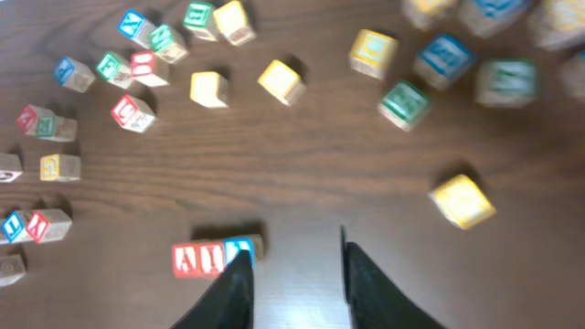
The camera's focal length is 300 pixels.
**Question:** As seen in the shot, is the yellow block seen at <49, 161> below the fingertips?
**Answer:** No.

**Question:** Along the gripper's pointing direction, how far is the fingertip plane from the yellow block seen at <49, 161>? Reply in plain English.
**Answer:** The approach depth from the fingertips to the yellow block seen at <49, 161> is about 265 mm.

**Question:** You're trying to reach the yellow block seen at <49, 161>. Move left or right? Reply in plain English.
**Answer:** From the hand's current position, the yellow block seen at <49, 161> is to the left.

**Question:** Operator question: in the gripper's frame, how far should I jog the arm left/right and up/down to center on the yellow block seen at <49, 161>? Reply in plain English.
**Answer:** The sideways and vertical offset from the gripper's axis to the yellow block seen at <49, 161> is 305 mm to the left and 81 mm down.

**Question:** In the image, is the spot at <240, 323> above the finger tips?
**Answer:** No.

